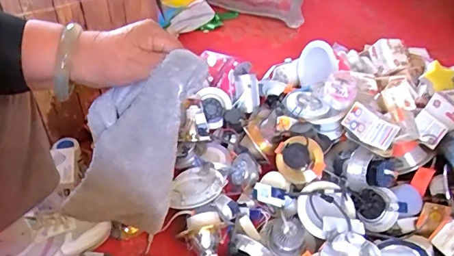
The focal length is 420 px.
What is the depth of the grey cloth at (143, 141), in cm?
42.5
